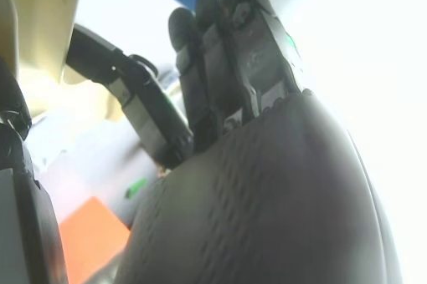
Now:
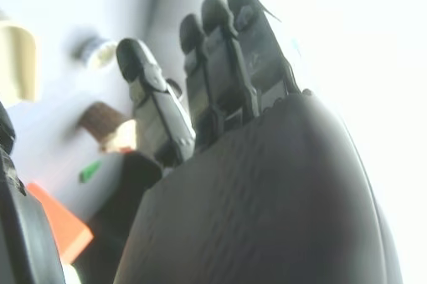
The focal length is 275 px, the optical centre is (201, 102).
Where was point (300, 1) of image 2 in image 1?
[371, 49]
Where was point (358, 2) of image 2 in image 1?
out of view
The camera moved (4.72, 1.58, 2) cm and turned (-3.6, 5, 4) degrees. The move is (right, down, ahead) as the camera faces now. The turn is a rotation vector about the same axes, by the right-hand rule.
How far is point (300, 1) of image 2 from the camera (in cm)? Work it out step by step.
In image 1: (371, 49)
Lens distortion: small
Corrected for the turn = (371, 49) rotated by (3.6, -5, -4) degrees = (337, 23)
Parallax in x = 337 − 300 = 37 px
Pixels from centre = 337 − 201 = 136 px
Depth = (focal length × move right − pixels from centre × move ahead) / parallax = (275 × 4.72 − 136 × 2) / 37 = (1298 − 272) / 37 = 1026 / 37 = 27.7 cm
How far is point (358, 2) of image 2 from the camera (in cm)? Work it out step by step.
In image 1: out of view, so can't triangulate
Depth by eye ≈ 23.8 cm
